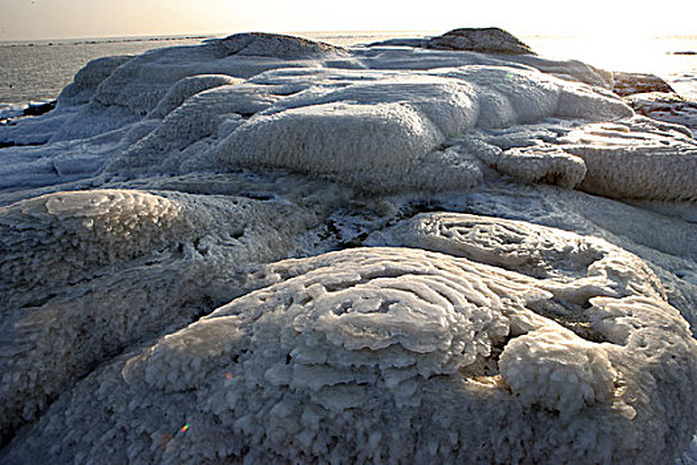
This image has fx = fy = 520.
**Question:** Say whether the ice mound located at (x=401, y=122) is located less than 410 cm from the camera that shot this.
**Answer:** Yes.

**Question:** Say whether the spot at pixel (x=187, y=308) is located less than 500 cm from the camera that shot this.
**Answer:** Yes.

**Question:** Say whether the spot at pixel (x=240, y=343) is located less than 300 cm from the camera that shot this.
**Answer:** Yes.

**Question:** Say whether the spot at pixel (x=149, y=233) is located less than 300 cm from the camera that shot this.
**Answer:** Yes.

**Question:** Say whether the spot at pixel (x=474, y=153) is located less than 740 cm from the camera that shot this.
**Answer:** Yes.

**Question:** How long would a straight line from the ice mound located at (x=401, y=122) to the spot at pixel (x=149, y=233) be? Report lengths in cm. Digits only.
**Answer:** 144.0

